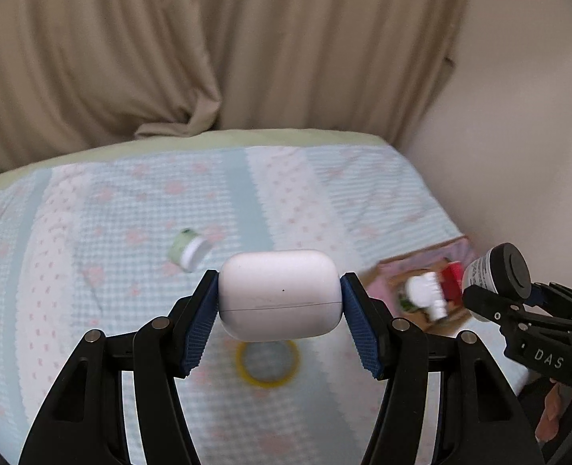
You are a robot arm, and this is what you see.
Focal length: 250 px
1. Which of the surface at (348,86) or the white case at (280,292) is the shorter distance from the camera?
The white case at (280,292)
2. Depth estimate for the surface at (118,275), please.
Around 37.2 cm
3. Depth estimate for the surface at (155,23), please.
Around 36.4 cm
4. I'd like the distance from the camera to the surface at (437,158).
Around 82.8 cm
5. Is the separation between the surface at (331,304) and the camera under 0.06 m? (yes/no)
No
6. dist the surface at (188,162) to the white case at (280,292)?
Around 55.7 cm
